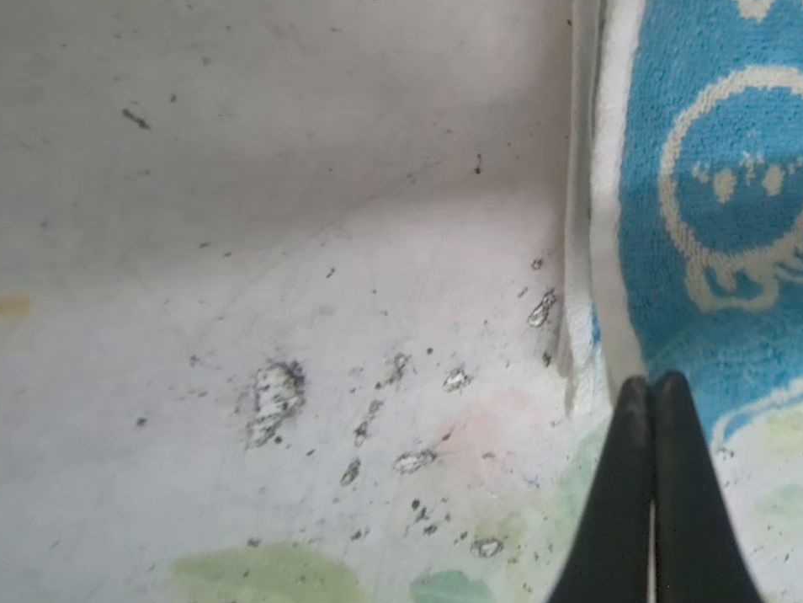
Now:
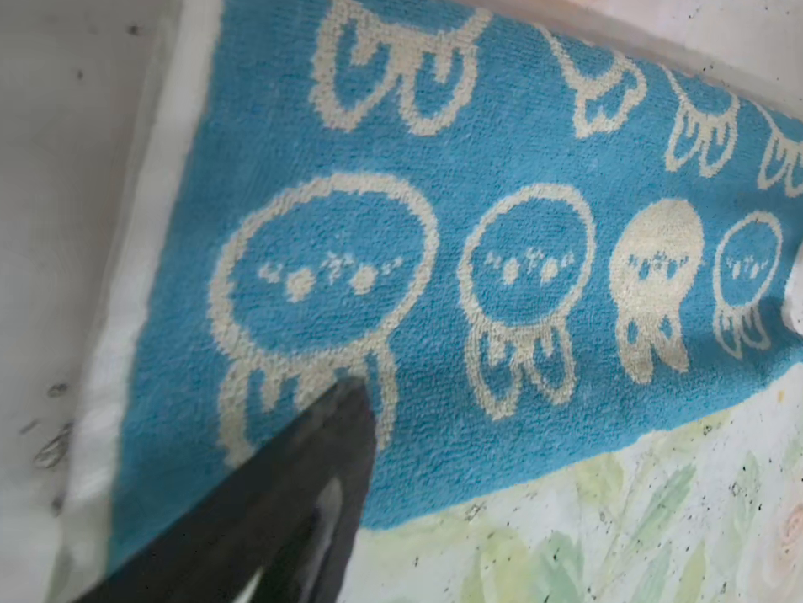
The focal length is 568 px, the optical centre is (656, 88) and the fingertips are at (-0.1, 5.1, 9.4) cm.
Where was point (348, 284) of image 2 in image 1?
[761, 184]
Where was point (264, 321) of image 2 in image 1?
[703, 220]
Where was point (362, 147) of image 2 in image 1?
[771, 37]
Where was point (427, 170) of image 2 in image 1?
out of view
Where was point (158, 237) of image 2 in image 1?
[619, 135]
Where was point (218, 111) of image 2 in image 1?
[656, 6]
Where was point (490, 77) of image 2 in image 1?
out of view
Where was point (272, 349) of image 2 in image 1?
[713, 248]
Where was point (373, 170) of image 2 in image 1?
[780, 63]
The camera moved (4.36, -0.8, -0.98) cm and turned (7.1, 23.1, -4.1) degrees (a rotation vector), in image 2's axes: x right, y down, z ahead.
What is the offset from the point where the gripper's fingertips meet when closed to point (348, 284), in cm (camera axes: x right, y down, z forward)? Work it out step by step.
Same point in image 1: (761, 184)
Lens distortion: small
Without the rotation = (761, 184) rotated by (-7.1, -23.1, 4.1) degrees = (518, 260)
Shift in x = 518 - 348 = 170 px
Pixels from centre = 518 - 656 = -138 px
Depth = (focal length * move right - pixels from centre * move ahead) / shift = (568 * 4.36 - (-138) * (-0.98)) / 170 = (2476.48 - 135.24) / 170 = 2341.24 / 170 = 13.8 cm
Right of the camera ≈ -7.5 cm
Down from the camera ≈ 4.5 cm
From the fingertips = (right, down, depth) - fingertips = (-7.5, 4.5, 13.8) - (-0.1, 5.1, 9.4) = (-7.4, -0.6, 4.4) cm
Would closing now pinch that exact spot? no
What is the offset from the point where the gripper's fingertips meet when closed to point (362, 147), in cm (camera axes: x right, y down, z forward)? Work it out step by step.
Same point in image 1: (771, 37)
Lens distortion: small
Without the rotation = (771, 37) rotated by (-7.1, -23.1, 4.1) degrees = (540, 108)
Shift in x = 540 - 362 = 178 px
Pixels from centre = 540 - 656 = -116 px
Depth = (focal length * move right - pixels from centre * move ahead) / shift = (568 * 4.36 - (-116) * (-0.98)) / 178 = (2476.48 - 113.68) / 178 = 2362.8 / 178 = 13.3 cm
Right of the camera = (x - centre x) * depth / focal length = (362 - 656) * 13.3 / 568 = -6.9 cm
Down from the camera = (y - centre y) * depth / focal length = (147 - 88) * 13.3 / 568 = 1.4 cm
From the fingertips = (right, down, depth) - fingertips = (-6.9, 1.4, 13.3) - (-0.1, 5.1, 9.4) = (-6.8, -3.7, 3.9) cm
Would closing now pinch that exact spot? no
